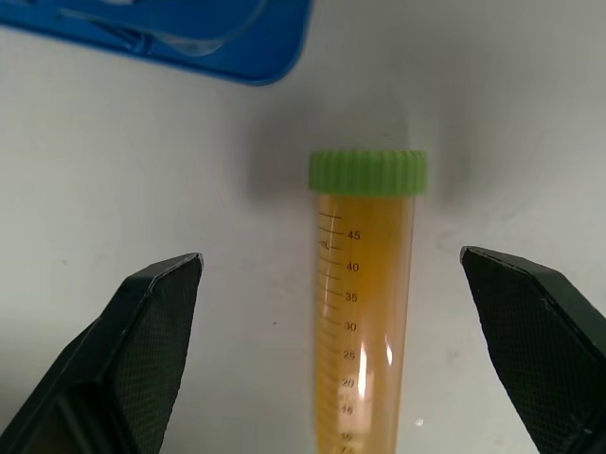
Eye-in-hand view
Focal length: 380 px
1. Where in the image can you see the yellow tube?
(x=365, y=312)
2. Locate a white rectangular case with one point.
I can't find the white rectangular case in this picture.
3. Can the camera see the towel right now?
No.
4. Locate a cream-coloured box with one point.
No cream-coloured box in view, so I can't say.
